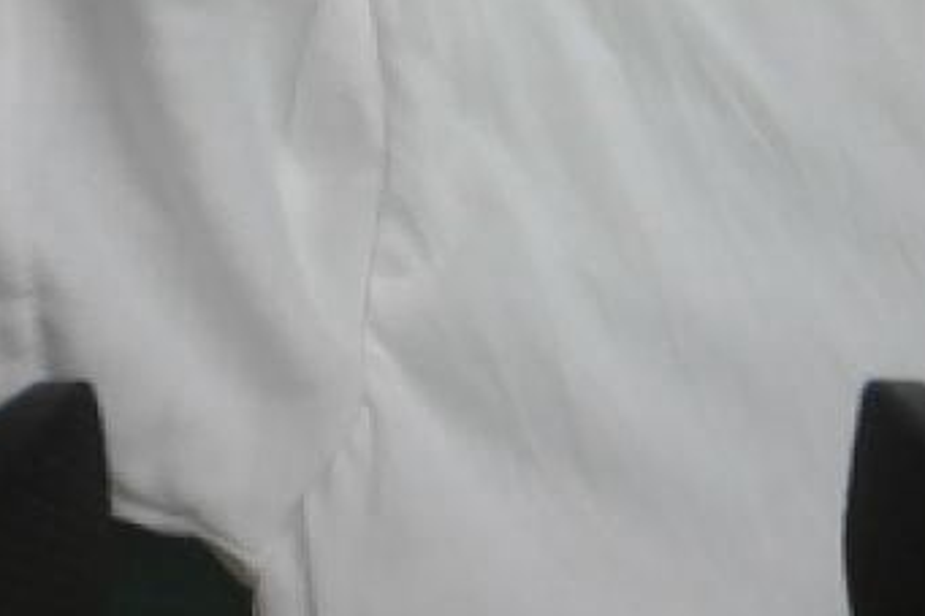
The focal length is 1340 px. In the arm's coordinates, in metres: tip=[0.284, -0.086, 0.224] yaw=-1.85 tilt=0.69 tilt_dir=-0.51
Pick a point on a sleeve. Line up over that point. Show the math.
Sleeve: at (147, 128)
Spot straight below the gripper: (349, 517)
Error right in the picture ≈ -0.040 m
Error up in the picture ≈ 0.074 m
Picture right, in the arm's axes = (cos(yaw), sin(yaw)) = (cos(-1.85), sin(-1.85)) = (-0.276, -0.961)
Picture up, in the arm's axes = (-sin(yaw), cos(yaw)) = (0.961, -0.276)
Move = error right × picture right + error up × picture up = -0.040 × (-0.276, -0.961) + 0.074 × (0.961, -0.276) = (0.082, 0.018) m
Target = tip + move = (0.284, -0.086) + (0.082, 0.018) = (0.366, -0.068) m
Distance to move = √(0.082² + 0.018²) = 0.084 m
Lined up already (within 0.02 m)? 0.084 ≥ 0.02, so no
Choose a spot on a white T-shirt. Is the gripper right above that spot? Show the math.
White T-shirt: at (611, 1)
Spot straight below the gripper: (349, 517)
Error right in the picture ≈ 0.058 m
Error up in the picture ≈ 0.109 m
Picture right, in the arm's axes = (cos(yaw), sin(yaw)) = (cos(-1.85), sin(-1.85)) = (-0.276, -0.961)
Picture up, in the arm's axes = (-sin(yaw), cos(yaw)) = (0.961, -0.276)
Move = error right × picture right + error up × picture up = 0.058 × (-0.276, -0.961) + 0.109 × (0.961, -0.276) = (0.089, -0.086) m
Target = tip + move = (0.284, -0.086) + (0.089, -0.086) = (0.373, -0.172) m
Distance to move = √(0.089² + (-0.086)²) = 0.124 m
Lined up (within 0.02 m)? 0.124 ≥ 0.02, so no
